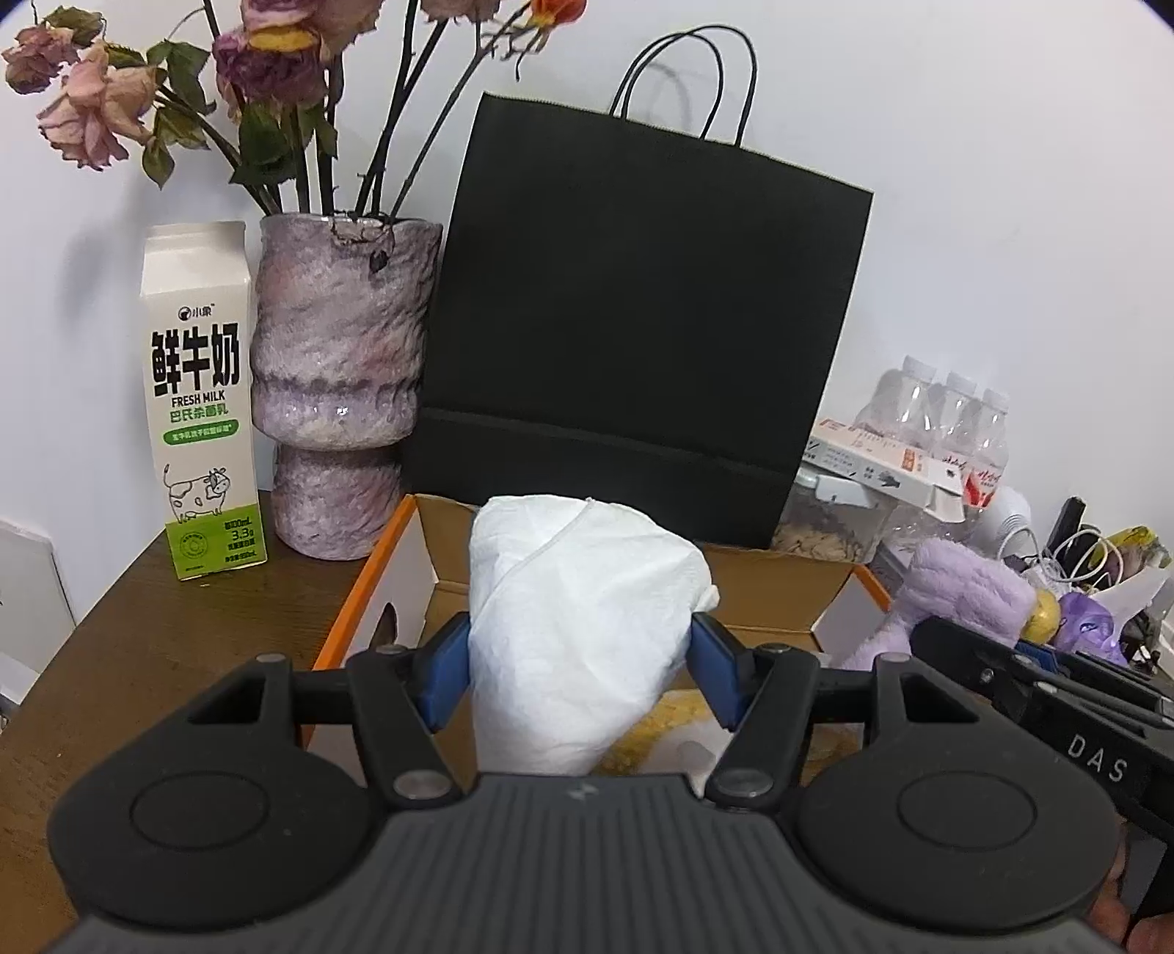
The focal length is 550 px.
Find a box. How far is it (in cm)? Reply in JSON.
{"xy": [197, 303], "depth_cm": 24.5}
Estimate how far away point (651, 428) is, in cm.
34.2
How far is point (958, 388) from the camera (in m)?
0.434
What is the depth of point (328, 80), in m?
0.197
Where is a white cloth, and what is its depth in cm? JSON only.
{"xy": [585, 597], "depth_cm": 13.8}
